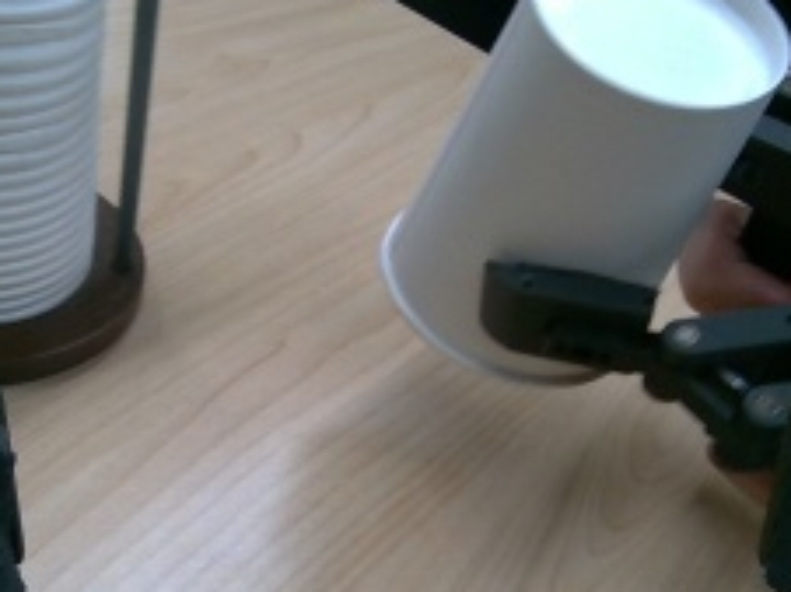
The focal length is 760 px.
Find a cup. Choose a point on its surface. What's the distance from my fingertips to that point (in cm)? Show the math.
Where the fingertips would meet: pixel (376, 454), depth ~ 11.4 cm
Cup: pixel (638, 68), depth ~ 16.2 cm
Forward = object depth - fingertip depth = 16.2 - 11.4 = 4.8 cm
Right of the fingertips ~ 6.0 cm
Down from the fingertips ~ -7.9 cm
Total distance = sqrt(forward**2 + right**2 + down**2) = sqrt(4.8**2 + 6.0**2 + (-7.9)**2) = 11.0 cm
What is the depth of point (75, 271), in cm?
25.1
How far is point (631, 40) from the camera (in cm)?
16.6
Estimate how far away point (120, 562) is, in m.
0.209
